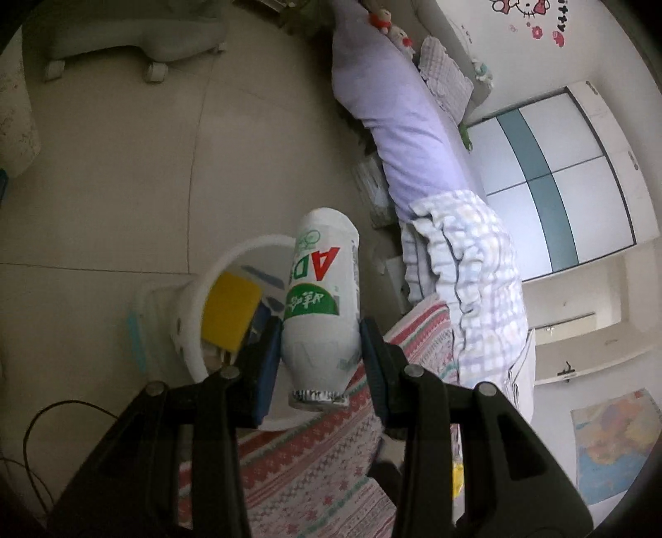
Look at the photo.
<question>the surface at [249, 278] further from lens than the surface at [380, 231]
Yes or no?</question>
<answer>no</answer>
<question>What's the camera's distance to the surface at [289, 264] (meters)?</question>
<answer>0.269</answer>
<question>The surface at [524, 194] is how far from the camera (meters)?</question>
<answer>1.886</answer>
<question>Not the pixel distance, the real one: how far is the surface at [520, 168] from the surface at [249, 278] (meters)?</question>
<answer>2.858</answer>
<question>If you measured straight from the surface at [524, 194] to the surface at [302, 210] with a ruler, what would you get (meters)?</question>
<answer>2.469</answer>
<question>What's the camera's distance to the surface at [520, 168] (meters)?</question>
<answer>1.896</answer>
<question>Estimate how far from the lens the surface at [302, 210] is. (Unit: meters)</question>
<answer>0.719</answer>
